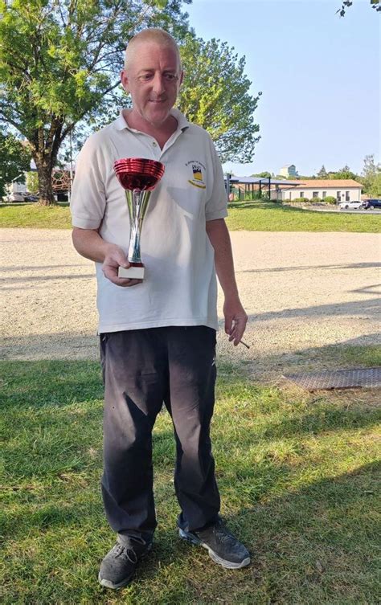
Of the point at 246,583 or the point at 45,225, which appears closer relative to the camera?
the point at 246,583

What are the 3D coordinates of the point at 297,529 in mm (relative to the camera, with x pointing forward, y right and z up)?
(2893, 496, -1060)

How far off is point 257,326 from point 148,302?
17.6 feet

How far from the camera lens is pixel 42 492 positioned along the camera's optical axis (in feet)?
10.7

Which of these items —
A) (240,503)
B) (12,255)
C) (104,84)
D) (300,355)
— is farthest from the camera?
(104,84)

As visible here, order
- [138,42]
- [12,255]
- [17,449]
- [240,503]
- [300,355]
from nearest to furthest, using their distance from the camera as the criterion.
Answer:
[138,42]
[240,503]
[17,449]
[300,355]
[12,255]

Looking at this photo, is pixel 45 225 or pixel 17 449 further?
pixel 45 225

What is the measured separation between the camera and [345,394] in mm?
4805

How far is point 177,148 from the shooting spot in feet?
7.98

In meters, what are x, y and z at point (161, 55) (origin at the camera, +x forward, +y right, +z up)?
(2.29, -0.11, 0.91)

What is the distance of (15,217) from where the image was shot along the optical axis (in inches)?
1114

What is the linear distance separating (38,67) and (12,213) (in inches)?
262

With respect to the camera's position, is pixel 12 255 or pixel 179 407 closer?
pixel 179 407

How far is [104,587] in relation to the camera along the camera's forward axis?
2498 millimetres

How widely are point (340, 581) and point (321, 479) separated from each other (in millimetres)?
889

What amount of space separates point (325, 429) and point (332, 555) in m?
1.49

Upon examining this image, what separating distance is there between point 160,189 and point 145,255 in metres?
0.26

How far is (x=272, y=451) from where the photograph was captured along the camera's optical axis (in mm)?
3742

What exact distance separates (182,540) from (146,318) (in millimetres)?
1126

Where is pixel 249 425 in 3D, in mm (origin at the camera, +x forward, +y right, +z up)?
(4184, 398, -829)

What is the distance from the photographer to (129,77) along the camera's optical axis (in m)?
2.35

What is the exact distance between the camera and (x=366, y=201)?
75.8 m

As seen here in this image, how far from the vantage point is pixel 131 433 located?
8.10 feet
